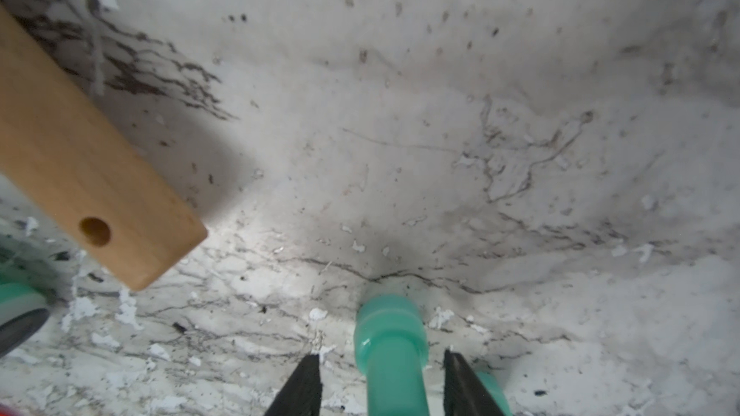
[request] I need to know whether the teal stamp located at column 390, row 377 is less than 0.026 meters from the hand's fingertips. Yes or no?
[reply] Yes
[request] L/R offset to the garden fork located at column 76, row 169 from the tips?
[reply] Close to 7 centimeters to the left.
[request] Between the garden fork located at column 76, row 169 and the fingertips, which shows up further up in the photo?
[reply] In the photo, the garden fork located at column 76, row 169 appears further up.
